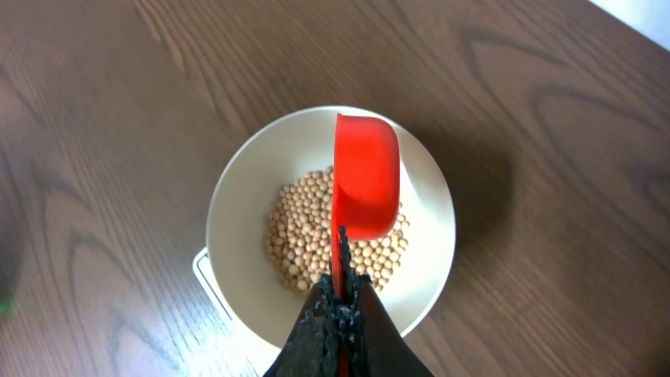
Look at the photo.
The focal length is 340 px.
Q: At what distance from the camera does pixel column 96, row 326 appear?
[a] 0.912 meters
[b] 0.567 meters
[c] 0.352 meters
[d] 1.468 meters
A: [c]
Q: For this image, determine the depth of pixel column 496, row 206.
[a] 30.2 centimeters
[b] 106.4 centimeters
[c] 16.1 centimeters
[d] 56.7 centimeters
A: [a]
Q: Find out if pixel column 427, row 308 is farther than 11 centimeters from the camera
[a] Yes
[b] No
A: [a]
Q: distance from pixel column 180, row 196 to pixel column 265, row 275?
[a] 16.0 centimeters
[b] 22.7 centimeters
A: [a]
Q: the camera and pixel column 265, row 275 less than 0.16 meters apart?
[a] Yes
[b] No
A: [b]
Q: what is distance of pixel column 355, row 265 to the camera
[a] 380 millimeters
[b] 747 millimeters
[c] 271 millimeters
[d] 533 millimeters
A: [c]
